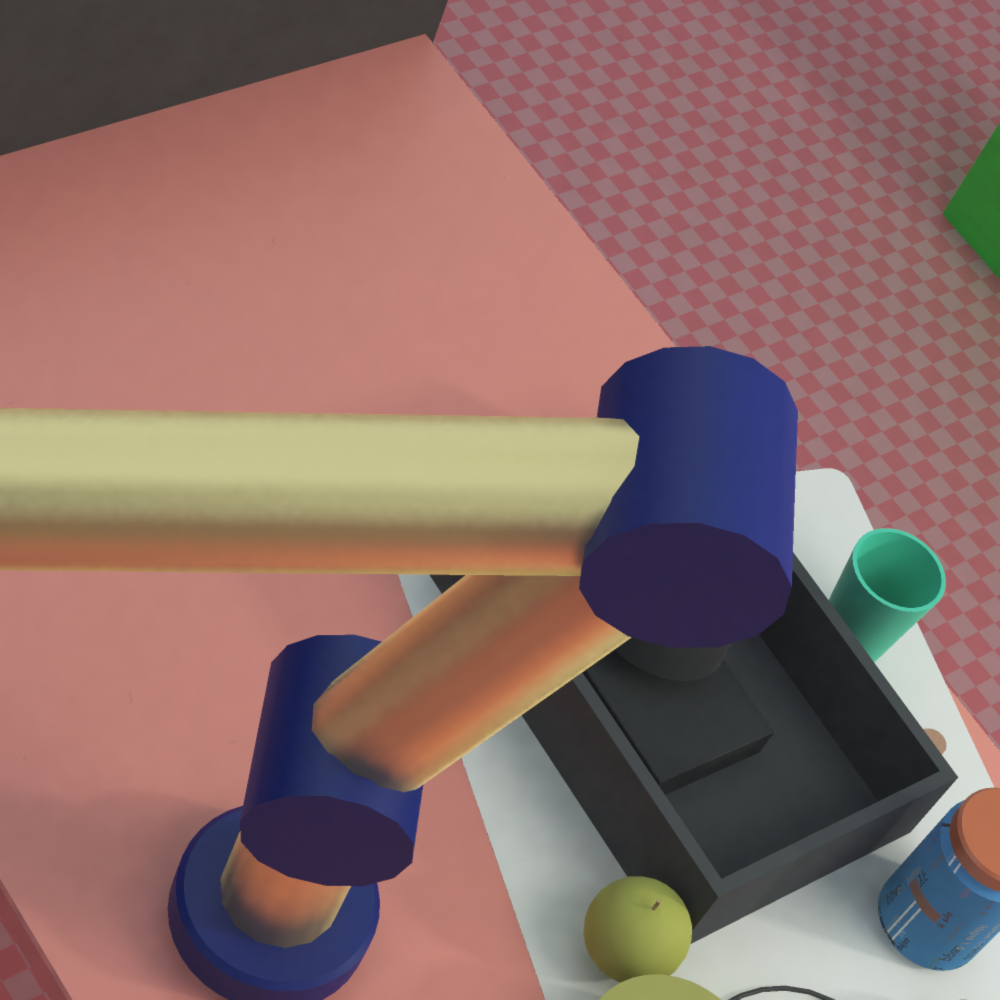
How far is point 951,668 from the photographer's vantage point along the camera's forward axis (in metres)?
2.619

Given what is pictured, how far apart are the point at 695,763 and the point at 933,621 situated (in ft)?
3.827

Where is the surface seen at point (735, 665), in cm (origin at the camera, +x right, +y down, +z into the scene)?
(15.9, 11.1, 162.9)

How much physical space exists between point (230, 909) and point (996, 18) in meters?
2.286

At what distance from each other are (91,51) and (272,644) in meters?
0.450

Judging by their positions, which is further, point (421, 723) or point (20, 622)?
point (20, 622)

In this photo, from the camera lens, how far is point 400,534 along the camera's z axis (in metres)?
1.031

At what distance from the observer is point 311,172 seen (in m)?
1.790

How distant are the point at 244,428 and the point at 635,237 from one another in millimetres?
1877

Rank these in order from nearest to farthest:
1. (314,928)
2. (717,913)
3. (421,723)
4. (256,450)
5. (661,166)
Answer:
1. (256,450)
2. (421,723)
3. (314,928)
4. (717,913)
5. (661,166)

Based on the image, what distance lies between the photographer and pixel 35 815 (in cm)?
142.5

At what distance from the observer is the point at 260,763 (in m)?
1.251

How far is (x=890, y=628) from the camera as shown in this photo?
159.8 cm

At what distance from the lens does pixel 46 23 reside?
64.14 inches

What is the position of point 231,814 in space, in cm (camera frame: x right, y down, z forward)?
(-15.8, 18.5, 142.1)

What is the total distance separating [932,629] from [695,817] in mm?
1150

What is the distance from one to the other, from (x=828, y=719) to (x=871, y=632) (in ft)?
0.214

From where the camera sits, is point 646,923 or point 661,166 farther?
point 661,166

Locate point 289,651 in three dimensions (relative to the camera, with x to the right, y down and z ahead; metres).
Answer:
(-0.112, 0.081, 1.286)

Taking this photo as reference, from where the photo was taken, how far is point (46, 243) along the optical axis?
168.0 centimetres

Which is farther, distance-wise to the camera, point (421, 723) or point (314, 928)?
point (314, 928)

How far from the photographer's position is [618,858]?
1515 millimetres

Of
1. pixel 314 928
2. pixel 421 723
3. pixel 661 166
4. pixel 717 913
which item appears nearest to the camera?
pixel 421 723
